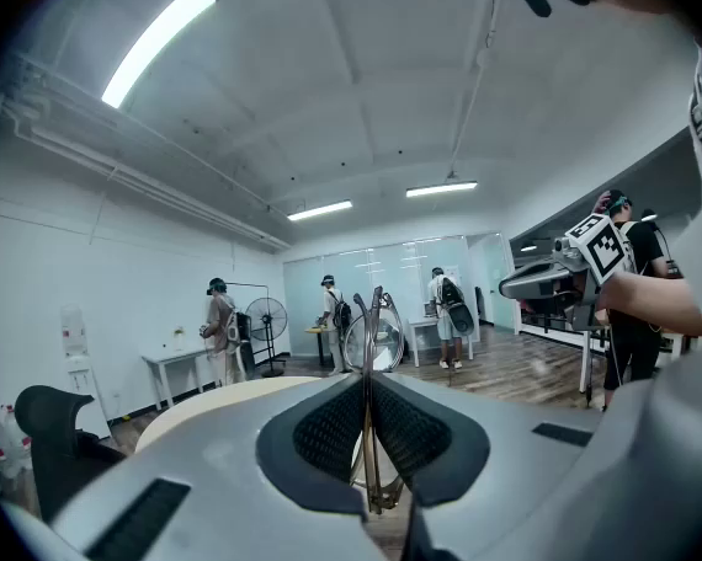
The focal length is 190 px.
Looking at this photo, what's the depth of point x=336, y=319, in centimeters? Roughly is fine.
289
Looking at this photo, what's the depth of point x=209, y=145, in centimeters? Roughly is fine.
210
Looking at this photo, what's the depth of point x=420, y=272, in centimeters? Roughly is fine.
380
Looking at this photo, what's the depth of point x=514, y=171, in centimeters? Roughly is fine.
285
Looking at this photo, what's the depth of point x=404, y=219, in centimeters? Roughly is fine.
395
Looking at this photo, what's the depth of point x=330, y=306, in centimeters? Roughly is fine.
291
